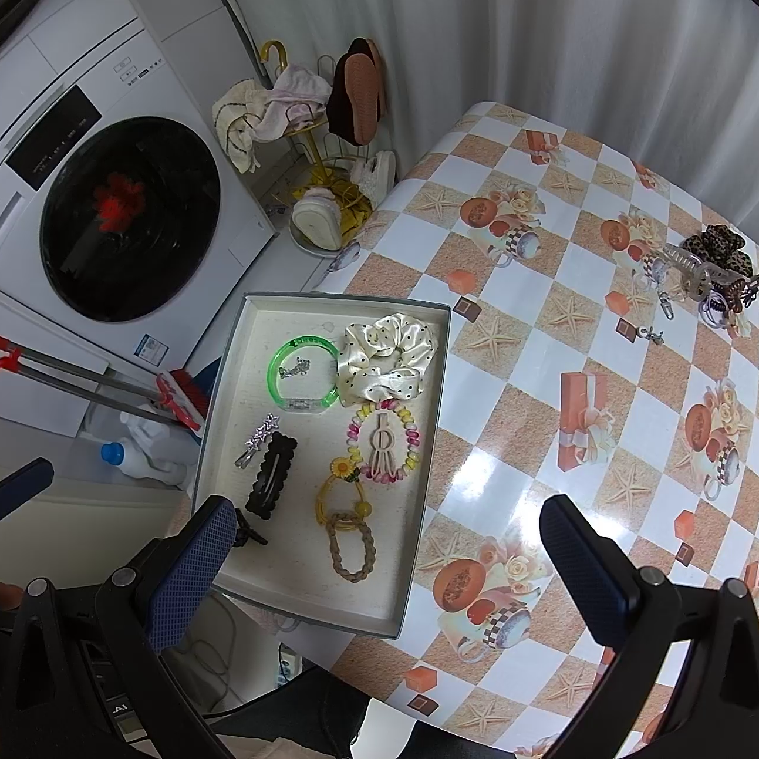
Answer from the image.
1. how wide would u say the dotted cream scrunchie is
I need it in cm. Round it.
8 centimeters.
2. Distance from the shallow white tray at (x=290, y=577) to the dotted cream scrunchie at (x=361, y=381) (cm)? Round it.
19 centimeters.
3. distance from camera to the shallow white tray (cm)? Round it.
30 centimeters.
